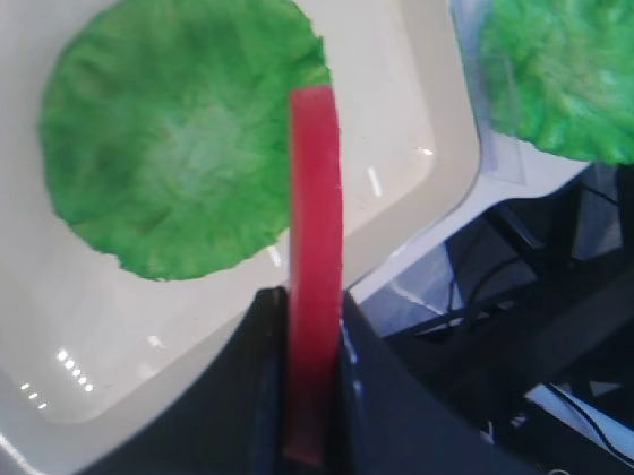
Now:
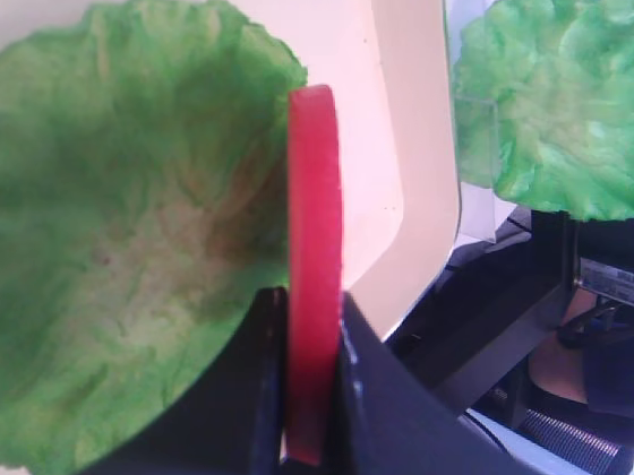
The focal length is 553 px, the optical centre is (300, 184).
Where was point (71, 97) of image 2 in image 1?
[148, 31]
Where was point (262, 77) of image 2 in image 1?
[276, 25]
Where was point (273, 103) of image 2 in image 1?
[286, 45]
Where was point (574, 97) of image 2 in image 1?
[585, 52]
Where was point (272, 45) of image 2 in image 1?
[284, 4]
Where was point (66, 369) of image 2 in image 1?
[146, 201]
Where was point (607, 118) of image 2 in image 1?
[614, 69]
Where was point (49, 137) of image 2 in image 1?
[135, 54]
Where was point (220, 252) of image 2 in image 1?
[249, 146]
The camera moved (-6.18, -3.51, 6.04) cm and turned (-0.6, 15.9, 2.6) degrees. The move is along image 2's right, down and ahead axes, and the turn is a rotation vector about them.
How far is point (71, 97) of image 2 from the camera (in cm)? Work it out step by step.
Same point in image 1: (148, 31)
Lens distortion: small
Without the rotation = (148, 31) rotated by (0.6, -15.9, -2.6) degrees = (-45, 16)
Shift in x = -45 - 71 = -116 px
Pixels from centre = -45 - 300 = -345 px
Depth = (focal length · move right - pixels from centre · move ahead) / shift = (553 · (-6.18) - (-345) · 6.04) / (-116) = (-3417.54 - (-2083.8)) / (-116) = -1333.74 / (-116) = 11.5 cm
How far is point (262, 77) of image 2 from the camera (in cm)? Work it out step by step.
Same point in image 1: (276, 25)
Lens distortion: small
Without the rotation = (276, 25) rotated by (0.6, -15.9, -2.6) degrees = (108, 15)
Shift in x = 108 - 262 = -154 px
Pixels from centre = 108 - 300 = -192 px
Depth = (focal length · move right - pixels from centre · move ahead) / shift = (553 · (-6.18) - (-192) · 6.04) / (-154) = (-3417.54 - (-1159.68)) / (-154) = -2257.86 / (-154) = 14.7 cm
